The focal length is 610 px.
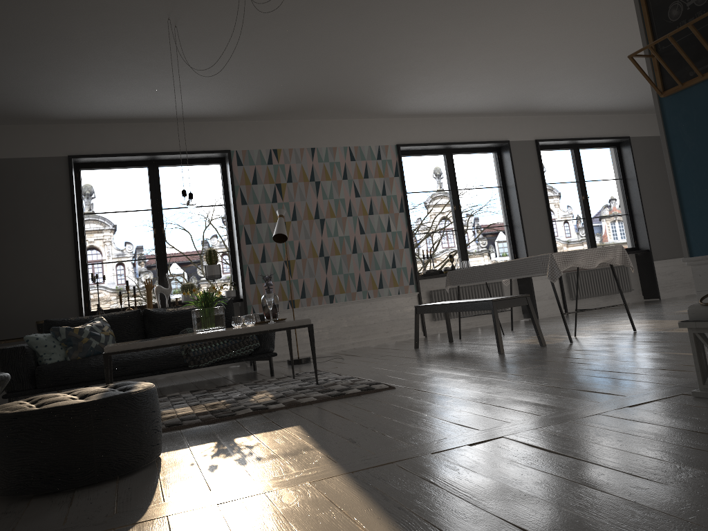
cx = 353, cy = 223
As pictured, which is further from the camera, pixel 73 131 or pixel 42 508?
pixel 73 131

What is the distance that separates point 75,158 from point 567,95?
6.36m

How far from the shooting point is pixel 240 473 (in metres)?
2.35

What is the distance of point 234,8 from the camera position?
4.85 meters

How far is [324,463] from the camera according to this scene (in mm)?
2338

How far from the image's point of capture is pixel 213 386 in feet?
18.1

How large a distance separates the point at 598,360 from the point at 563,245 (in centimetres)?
4534

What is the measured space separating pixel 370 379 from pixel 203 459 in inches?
80.2

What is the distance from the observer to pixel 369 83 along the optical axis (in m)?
6.93

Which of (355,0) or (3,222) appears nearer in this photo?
(355,0)

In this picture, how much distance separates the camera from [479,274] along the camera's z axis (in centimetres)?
642

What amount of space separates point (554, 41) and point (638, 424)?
5005 millimetres

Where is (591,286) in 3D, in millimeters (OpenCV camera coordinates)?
(3648, 966, 9396)

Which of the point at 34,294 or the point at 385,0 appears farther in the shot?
the point at 34,294

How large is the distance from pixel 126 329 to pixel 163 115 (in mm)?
2617

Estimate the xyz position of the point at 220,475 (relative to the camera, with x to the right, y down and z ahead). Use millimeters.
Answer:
(-517, 972, 2363)

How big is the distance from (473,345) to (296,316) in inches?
93.2

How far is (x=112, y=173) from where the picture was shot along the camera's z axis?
120 ft

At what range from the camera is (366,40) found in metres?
5.77

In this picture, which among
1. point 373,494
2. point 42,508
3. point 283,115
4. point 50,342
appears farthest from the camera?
point 283,115

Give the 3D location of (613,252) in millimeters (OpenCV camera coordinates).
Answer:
(2360, 264, 5561)

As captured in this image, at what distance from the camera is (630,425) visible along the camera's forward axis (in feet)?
7.59

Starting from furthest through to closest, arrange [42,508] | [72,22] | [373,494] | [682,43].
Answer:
[72,22], [682,43], [42,508], [373,494]
